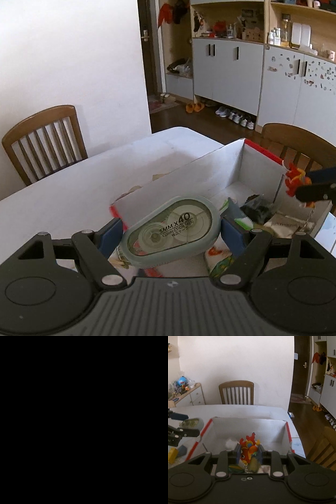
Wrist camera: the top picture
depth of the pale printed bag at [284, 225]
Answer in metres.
0.278
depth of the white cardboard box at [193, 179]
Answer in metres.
0.344
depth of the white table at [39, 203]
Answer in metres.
0.421
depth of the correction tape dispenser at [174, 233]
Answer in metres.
0.141
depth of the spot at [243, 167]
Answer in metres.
0.410
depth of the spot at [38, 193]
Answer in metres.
0.446
